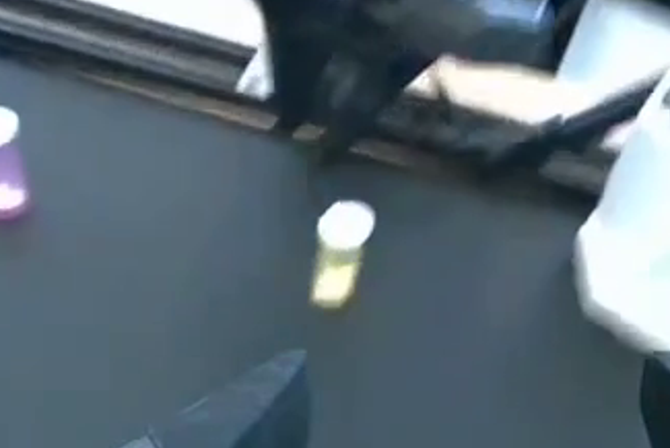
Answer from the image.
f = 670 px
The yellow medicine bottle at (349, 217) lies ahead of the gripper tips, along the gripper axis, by 0.269 m.
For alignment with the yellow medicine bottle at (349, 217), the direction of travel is left.
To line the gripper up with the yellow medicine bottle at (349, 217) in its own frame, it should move 0.046 m left and 0.044 m down.
